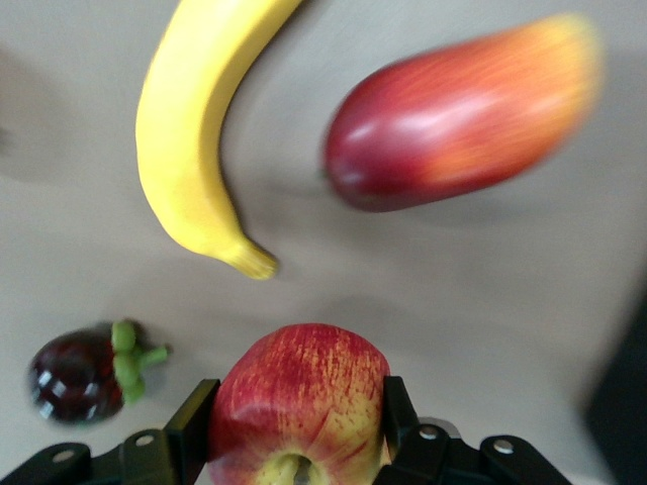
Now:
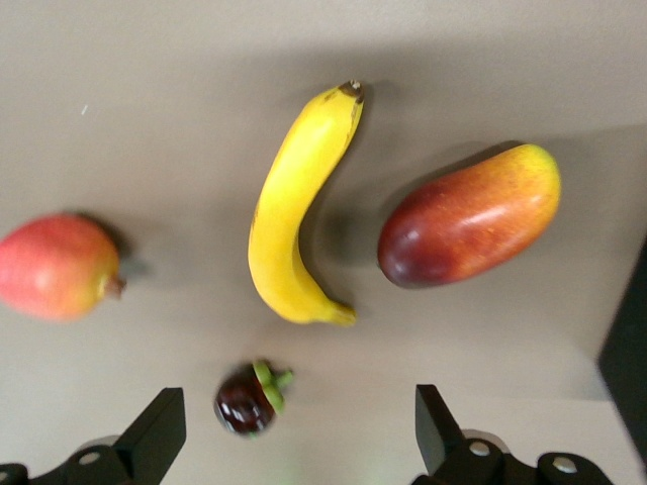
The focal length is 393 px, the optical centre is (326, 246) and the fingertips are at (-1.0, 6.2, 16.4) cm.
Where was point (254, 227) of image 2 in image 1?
[148, 78]
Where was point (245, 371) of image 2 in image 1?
[98, 329]
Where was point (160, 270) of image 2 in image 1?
[20, 148]
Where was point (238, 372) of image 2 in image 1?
[87, 329]
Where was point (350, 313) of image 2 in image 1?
[268, 263]
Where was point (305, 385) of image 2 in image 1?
[184, 377]
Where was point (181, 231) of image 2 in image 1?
[62, 90]
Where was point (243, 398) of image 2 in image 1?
[77, 365]
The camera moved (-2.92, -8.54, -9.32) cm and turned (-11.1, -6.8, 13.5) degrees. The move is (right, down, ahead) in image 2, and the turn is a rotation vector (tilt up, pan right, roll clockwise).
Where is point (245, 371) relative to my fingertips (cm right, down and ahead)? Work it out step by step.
Match in image 1: (98, 329)
Lens distortion: small
Without the rotation = (98, 329) rotated by (11.1, 6.8, -13.5) degrees = (177, 291)
Disparity in y = 291 - 371 = -80 px
Pixels from centre = 291 - 246 = 45 px
Depth = (focal length · move down - pixels from centre · move ahead) / disparity = (393 · (-8.54) - 45 · (-9.32)) / (-80) = (-3356.22 - (-419.4)) / (-80) = -2936.82 / (-80) = 36.7 cm
Right of the camera = (x - centre x) · depth / focal length = (245 - 326) · 36.7 / 393 = -7.6 cm
Down from the camera = (y - centre y) · depth / focal length = (371 - 246) · 36.7 / 393 = 11.7 cm
From the fingertips = (right, down, depth) - fingertips = (-7.6, 11.7, 36.7) - (-1.0, 6.2, 16.4) = (-6.6, 5.5, 20.3) cm
If I closed now, would that point be between the fingertips? no
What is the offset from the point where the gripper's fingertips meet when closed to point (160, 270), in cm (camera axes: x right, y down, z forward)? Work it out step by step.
Match in image 1: (20, 148)
Lens distortion: small
Without the rotation = (20, 148) rotated by (11.1, 6.8, -13.5) degrees = (54, 144)
Disparity in y = 144 - 270 = -126 px
Pixels from centre = 144 - 246 = -102 px
Depth = (focal length · move down - pixels from centre · move ahead) / disparity = (393 · (-8.54) - (-102) · (-9.32)) / (-126) = (-3356.22 - 950.64) / (-126) = -4306.86 / (-126) = 34.2 cm
Right of the camera ≈ -14.6 cm
Down from the camera ≈ 2.1 cm
From the fingertips = (right, down, depth) - fingertips = (-14.6, 2.1, 34.2) - (-1.0, 6.2, 16.4) = (-13.6, -4.1, 17.8) cm
If I closed now, would that point be between the fingertips? no
